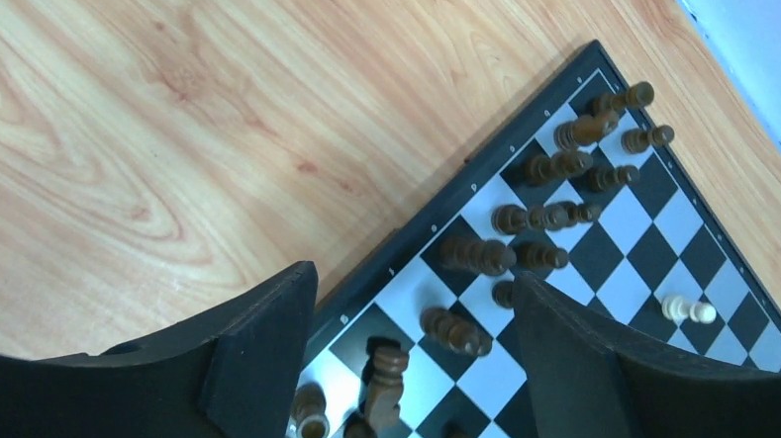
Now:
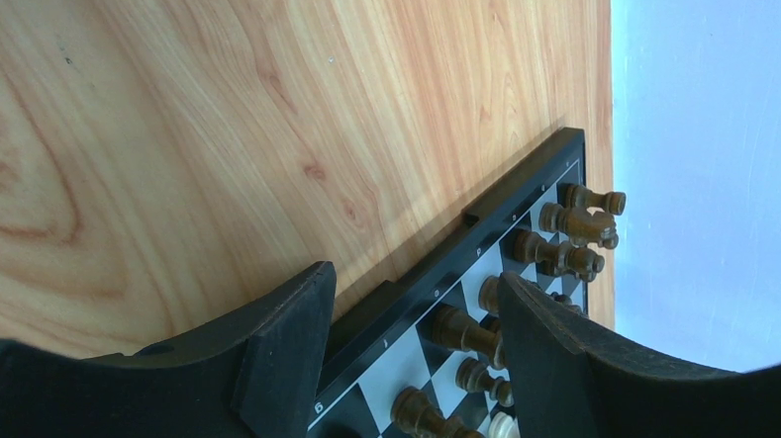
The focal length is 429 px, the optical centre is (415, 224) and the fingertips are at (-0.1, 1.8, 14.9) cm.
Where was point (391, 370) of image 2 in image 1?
[406, 292]
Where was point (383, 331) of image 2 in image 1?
[386, 263]
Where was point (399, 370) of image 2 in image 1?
[416, 292]
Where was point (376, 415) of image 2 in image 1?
[404, 327]
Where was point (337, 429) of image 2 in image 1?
[368, 338]
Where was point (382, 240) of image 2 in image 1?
[383, 200]
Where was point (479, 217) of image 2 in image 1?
[469, 160]
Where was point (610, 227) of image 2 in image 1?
[609, 122]
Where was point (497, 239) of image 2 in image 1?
[496, 172]
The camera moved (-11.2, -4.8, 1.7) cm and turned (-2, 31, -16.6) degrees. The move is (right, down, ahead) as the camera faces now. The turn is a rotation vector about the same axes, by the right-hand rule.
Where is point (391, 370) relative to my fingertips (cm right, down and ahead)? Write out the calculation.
In image 1: (406, 292)
Lens distortion: small
Corrected for the turn = (406, 292) rotated by (2, -31, 16.6) degrees = (127, 243)
Disparity in x = 127 - 391 = -264 px
Pixels from centre = 127 - 415 = -288 px
Depth = (focal length * move right - pixels from centre * move ahead) / disparity = (429 * (-11.2) - (-288) * 1.7) / (-264) = (-4804.8 - (-489.6)) / (-264) = -4315.2 / (-264) = 16.3 cm
Right of the camera = (x - centre x) * depth / focal length = (391 - 415) * 16.3 / 429 = -0.9 cm
Down from the camera = (y - centre y) * depth / focal length = (370 - 224) * 16.3 / 429 = 5.5 cm
Offset = (right, down, depth) - fingertips = (-0.9, 5.5, 16.3) - (-0.1, 1.8, 14.9) = (-0.8, 3.7, 1.4) cm
Would closing now pinch that exact spot? no
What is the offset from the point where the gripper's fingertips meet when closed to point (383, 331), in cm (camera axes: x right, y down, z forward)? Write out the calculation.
In image 1: (386, 263)
Lens distortion: small
Corrected for the turn = (386, 263) rotated by (2, -31, 16.6) degrees = (109, 203)
Disparity in x = 109 - 383 = -274 px
Pixels from centre = 109 - 415 = -306 px
Depth = (focal length * move right - pixels from centre * move ahead) / disparity = (429 * (-11.2) - (-306) * 1.7) / (-274) = (-4804.8 - (-520.2)) / (-274) = -4284.6 / (-274) = 15.6 cm
Right of the camera = (x - centre x) * depth / focal length = (383 - 415) * 15.6 / 429 = -1.2 cm
Down from the camera = (y - centre y) * depth / focal length = (331 - 224) * 15.6 / 429 = 3.9 cm
Offset = (right, down, depth) - fingertips = (-1.2, 3.9, 15.6) - (-0.1, 1.8, 14.9) = (-1.1, 2.1, 0.7) cm
Would closing now pinch that exact spot? no
